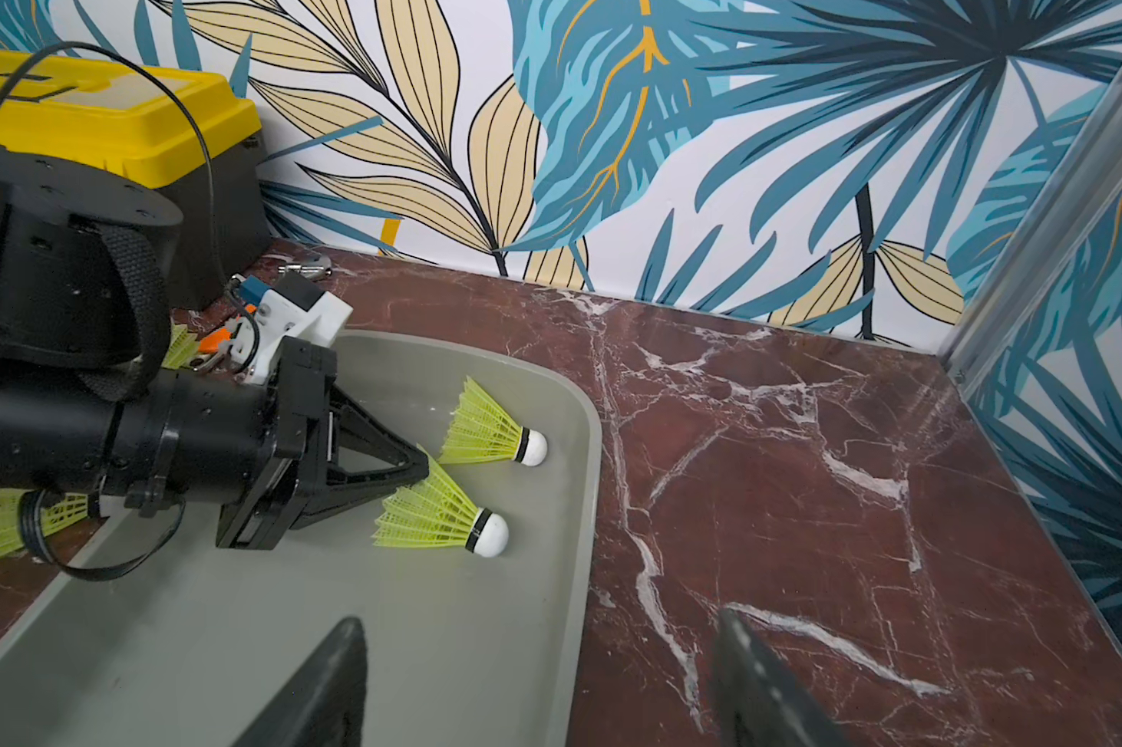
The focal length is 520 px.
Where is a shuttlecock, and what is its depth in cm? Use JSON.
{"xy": [443, 516], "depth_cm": 32.7}
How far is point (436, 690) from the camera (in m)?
0.28
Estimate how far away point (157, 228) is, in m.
0.20
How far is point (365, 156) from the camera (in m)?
0.60
